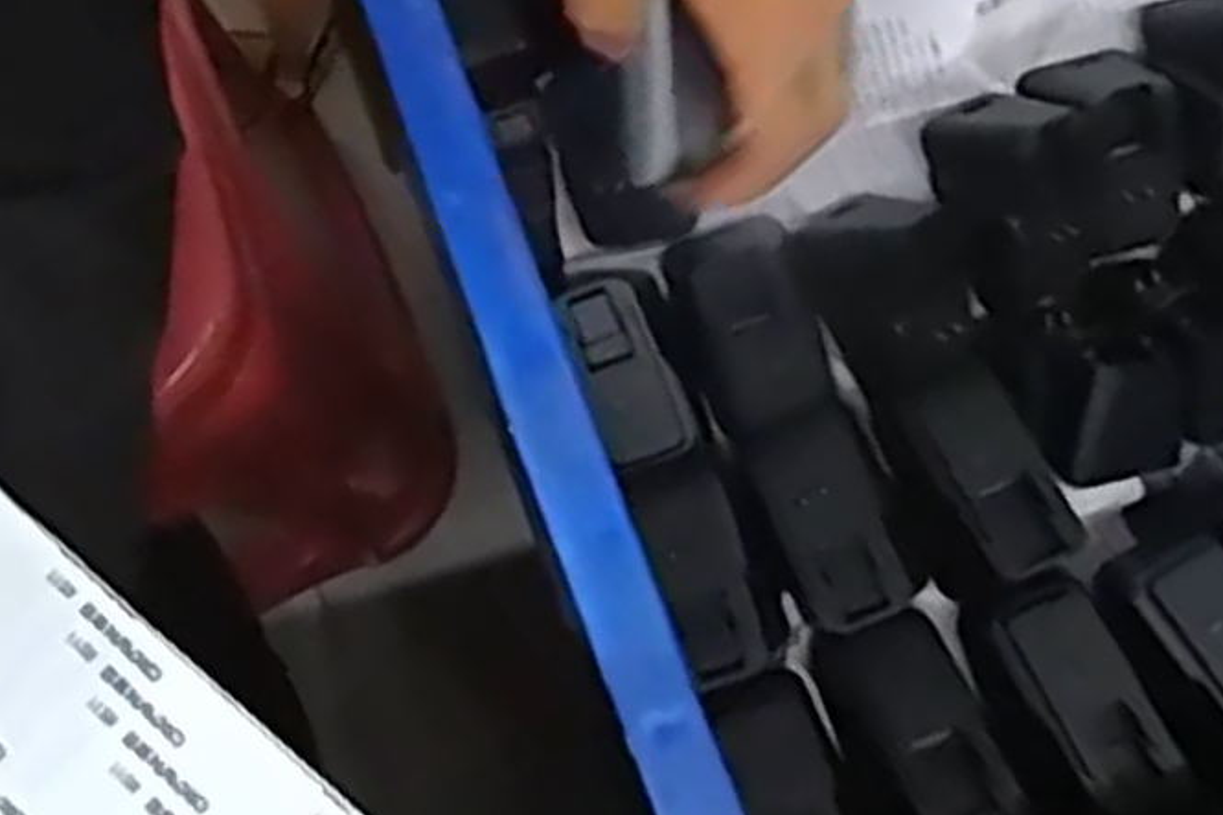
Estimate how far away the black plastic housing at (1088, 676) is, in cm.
42.0
